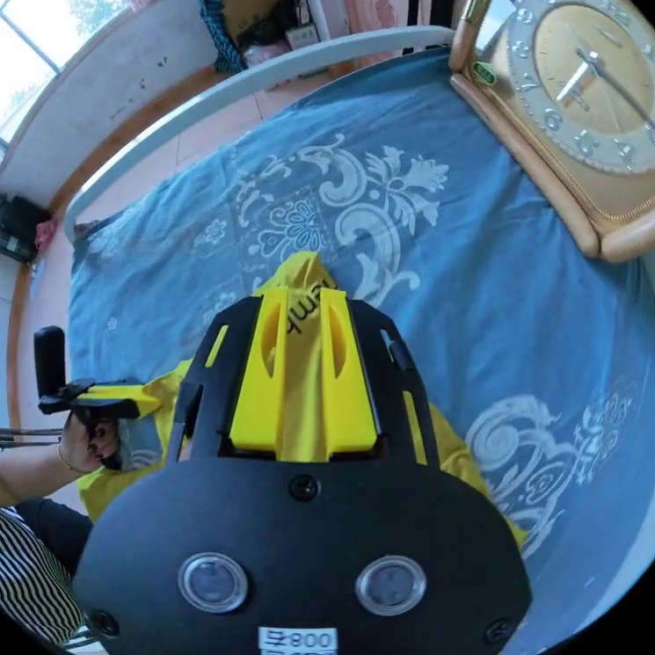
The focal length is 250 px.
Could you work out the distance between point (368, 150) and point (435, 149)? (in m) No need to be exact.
0.10
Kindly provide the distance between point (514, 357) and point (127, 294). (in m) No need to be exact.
0.60
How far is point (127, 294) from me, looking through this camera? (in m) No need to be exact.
0.36
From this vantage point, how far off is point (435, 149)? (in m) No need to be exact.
0.29
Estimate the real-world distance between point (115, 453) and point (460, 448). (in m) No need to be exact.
0.54
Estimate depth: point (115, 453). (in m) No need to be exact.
0.31
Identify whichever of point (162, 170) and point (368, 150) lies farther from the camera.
point (162, 170)
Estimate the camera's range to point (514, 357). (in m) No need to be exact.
0.24
